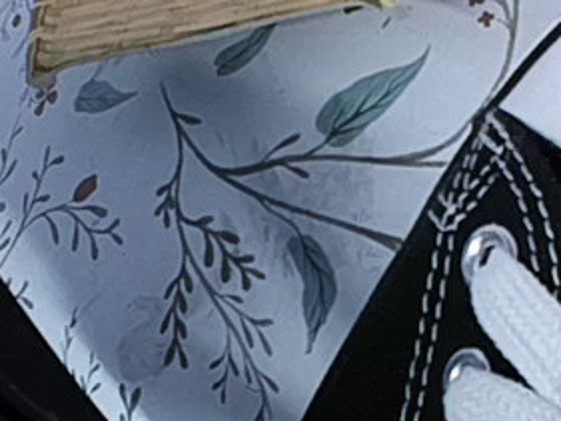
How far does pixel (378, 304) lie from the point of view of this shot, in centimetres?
Approximately 10.7 cm.
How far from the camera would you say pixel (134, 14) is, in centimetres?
Estimated at 17.7 cm.
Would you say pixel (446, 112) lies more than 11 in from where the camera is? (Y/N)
N
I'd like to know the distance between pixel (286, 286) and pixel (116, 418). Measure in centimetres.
Roughly 6.1 cm.
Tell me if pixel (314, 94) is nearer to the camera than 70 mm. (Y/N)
N
